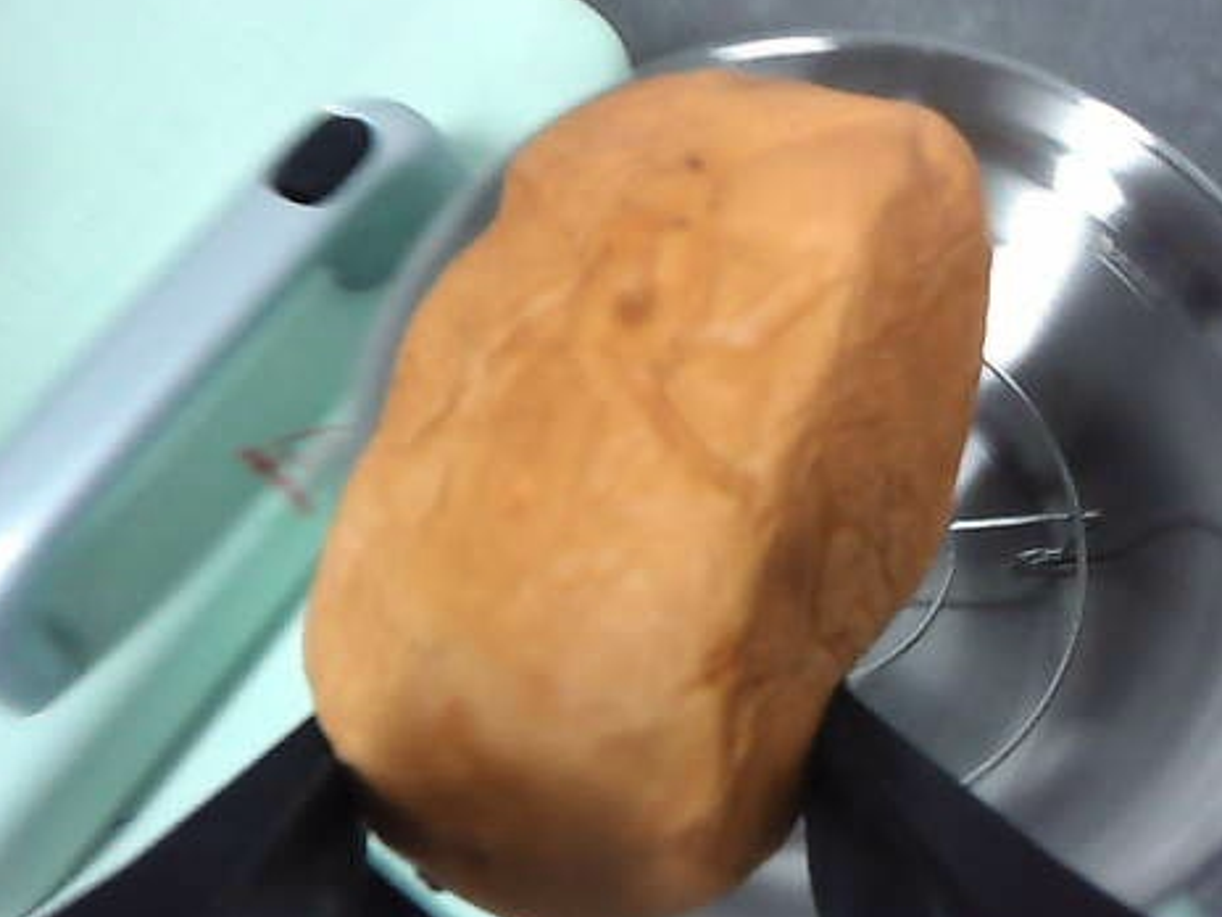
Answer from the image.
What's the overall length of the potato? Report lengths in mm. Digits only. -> 74
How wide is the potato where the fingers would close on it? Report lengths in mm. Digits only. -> 50
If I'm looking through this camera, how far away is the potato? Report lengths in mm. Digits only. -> 84
